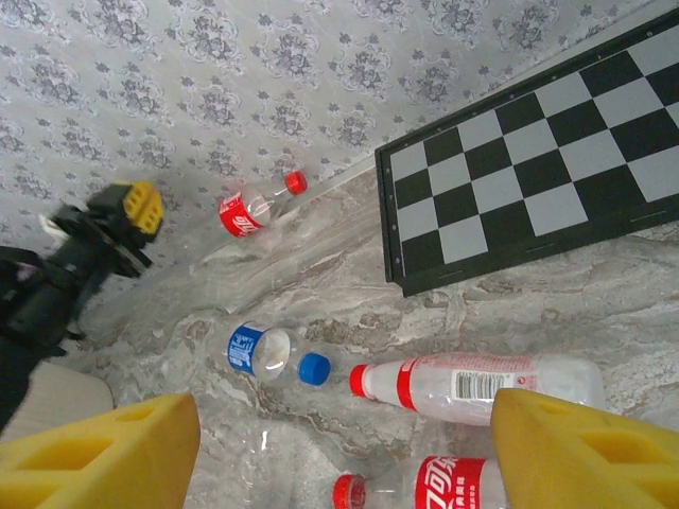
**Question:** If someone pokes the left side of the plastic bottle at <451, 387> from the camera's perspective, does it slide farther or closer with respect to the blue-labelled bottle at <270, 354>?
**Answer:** farther

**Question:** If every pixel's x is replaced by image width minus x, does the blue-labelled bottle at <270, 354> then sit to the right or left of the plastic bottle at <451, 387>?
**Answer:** right

